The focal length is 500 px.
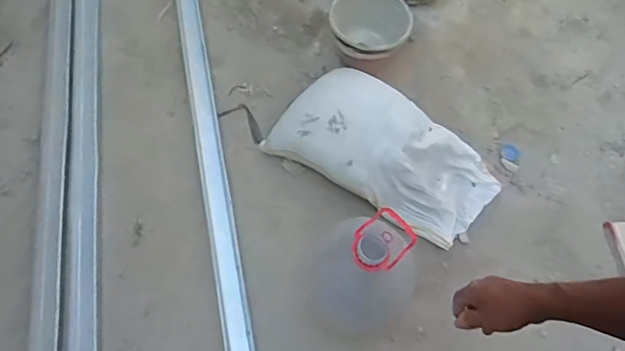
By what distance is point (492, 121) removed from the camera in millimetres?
1658

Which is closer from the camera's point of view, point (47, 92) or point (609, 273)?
point (609, 273)

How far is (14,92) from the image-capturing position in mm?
1843

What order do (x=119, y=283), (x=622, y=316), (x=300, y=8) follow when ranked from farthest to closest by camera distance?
1. (x=300, y=8)
2. (x=119, y=283)
3. (x=622, y=316)

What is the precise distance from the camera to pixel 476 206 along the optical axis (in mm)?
1481

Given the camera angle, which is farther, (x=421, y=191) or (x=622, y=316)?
(x=421, y=191)

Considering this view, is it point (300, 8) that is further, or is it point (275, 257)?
point (300, 8)

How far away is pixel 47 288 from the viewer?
153.0 cm

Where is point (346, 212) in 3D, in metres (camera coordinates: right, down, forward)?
(0.102, 0.112, 1.511)

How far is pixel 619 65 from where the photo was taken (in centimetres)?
177.9

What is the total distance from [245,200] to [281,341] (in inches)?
15.84

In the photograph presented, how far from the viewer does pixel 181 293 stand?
1.424 metres

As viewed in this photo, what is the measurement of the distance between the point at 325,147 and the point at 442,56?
635 mm

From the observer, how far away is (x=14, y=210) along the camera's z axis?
5.171 feet

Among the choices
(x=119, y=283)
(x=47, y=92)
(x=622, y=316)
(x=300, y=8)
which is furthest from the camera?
(x=300, y=8)

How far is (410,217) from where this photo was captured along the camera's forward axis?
1.465 meters

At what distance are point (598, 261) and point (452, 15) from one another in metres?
0.988

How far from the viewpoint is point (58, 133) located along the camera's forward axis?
1.654 metres

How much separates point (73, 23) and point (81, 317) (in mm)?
994

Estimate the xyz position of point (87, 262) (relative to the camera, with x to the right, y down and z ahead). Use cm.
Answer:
(-64.9, 24.9, 148.0)

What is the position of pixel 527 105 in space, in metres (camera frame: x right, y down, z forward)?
(0.734, -0.237, 1.674)

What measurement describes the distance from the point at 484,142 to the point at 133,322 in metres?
1.208

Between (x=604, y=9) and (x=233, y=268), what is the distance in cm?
169.5
